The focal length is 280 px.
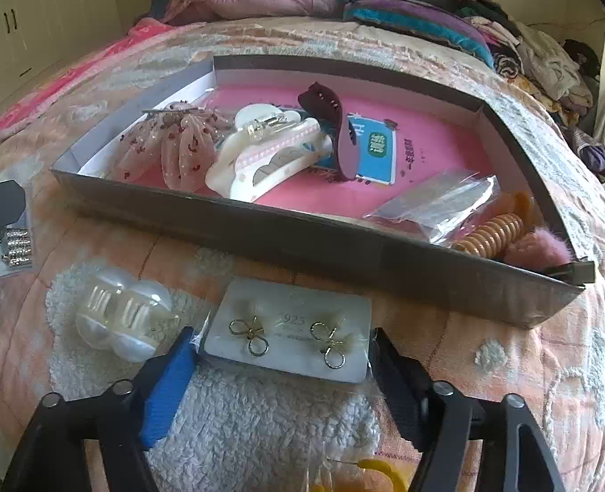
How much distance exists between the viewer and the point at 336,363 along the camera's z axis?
93 mm

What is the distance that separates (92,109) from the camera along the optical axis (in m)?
0.258

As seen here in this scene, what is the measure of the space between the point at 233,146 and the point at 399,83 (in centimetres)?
20.3

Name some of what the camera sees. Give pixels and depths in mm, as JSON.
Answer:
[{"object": "white earring card", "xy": [289, 336], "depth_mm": 99}]

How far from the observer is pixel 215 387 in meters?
0.096

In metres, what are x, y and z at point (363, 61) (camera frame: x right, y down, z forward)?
(0.102, -0.295, 0.359)

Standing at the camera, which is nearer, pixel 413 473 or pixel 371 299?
pixel 413 473

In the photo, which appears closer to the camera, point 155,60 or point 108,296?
point 108,296

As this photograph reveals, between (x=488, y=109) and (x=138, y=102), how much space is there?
12.61 inches

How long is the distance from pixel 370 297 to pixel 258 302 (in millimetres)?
49

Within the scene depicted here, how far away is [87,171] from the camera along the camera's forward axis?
0.144 m

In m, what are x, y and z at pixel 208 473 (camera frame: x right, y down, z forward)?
(-0.035, 0.088, 0.074)

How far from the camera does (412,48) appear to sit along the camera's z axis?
0.552 meters

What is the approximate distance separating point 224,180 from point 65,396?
0.137 m

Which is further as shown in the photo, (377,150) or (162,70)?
(162,70)

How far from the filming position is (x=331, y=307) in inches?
4.26

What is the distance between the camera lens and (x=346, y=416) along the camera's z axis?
90 millimetres

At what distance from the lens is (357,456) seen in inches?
3.17
